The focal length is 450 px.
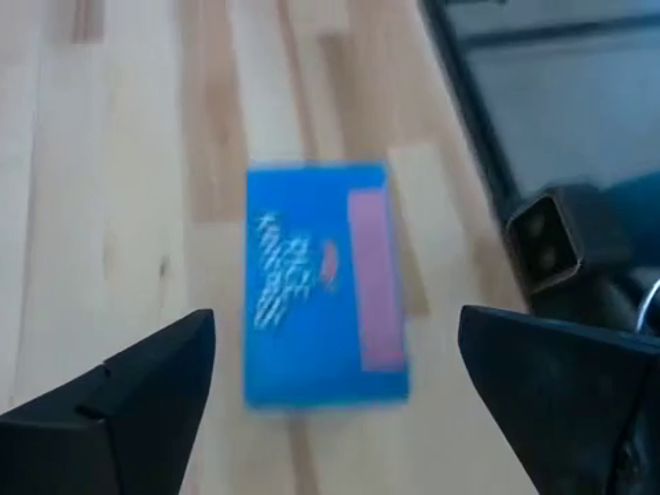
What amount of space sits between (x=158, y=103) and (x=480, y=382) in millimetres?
267

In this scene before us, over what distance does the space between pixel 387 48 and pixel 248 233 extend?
24.6cm

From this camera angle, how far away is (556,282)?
9.07 inches

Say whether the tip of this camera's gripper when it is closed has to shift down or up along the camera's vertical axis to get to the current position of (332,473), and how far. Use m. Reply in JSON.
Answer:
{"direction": "down", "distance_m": 0.090}

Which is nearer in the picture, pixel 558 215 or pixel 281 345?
pixel 281 345

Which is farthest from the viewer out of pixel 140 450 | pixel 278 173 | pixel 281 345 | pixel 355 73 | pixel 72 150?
pixel 355 73

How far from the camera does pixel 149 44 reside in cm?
30.4

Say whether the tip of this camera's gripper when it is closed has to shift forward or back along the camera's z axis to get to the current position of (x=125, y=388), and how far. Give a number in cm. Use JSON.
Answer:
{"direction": "back", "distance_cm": 4.4}

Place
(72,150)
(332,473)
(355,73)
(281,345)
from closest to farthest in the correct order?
1. (281,345)
2. (332,473)
3. (72,150)
4. (355,73)

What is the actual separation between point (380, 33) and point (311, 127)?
9.8 centimetres

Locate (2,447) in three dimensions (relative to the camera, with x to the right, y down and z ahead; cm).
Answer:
(-3.2, 2.0, 4.1)

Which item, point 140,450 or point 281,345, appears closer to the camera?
point 140,450

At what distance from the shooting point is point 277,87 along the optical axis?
0.30 meters

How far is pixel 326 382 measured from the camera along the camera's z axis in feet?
0.37

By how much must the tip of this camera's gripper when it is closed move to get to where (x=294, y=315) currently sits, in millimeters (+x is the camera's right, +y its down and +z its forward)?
(-11, -2, 9)

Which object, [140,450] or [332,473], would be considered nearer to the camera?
[140,450]

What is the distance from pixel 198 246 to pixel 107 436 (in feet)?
0.66

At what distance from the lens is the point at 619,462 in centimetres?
6.4

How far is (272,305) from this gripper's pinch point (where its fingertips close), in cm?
2.0

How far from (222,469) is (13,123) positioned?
249 millimetres

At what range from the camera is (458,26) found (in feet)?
1.11

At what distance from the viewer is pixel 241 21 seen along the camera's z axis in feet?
1.05

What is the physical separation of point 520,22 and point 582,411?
0.38 m

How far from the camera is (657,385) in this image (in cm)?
6.2

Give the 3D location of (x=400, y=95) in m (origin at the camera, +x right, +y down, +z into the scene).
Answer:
(0.047, -0.103, 0.306)

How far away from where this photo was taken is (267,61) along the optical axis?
12.11 inches

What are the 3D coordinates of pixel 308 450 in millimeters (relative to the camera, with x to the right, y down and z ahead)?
(-11, 100, 217)
